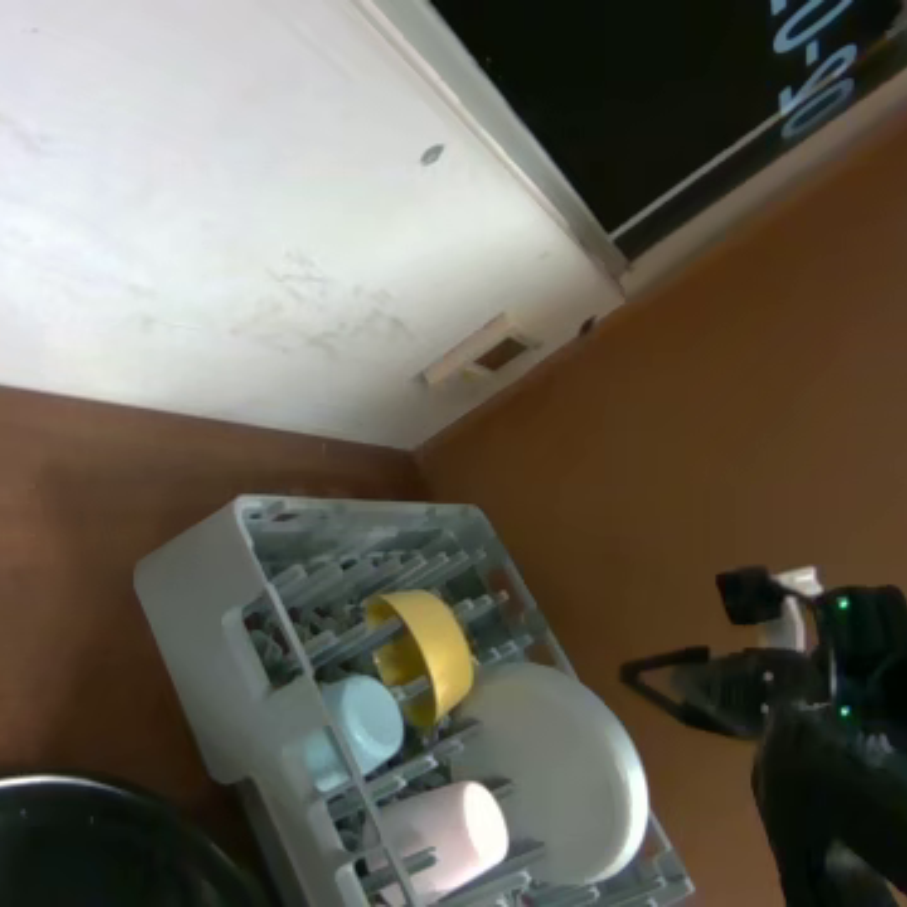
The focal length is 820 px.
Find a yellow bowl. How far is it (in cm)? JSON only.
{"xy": [427, 653], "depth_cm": 65.2}
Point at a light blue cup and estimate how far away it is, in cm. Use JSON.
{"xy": [366, 709], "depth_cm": 54.6}
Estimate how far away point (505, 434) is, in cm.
114.1
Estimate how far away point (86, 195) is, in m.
0.48
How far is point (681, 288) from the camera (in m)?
1.04
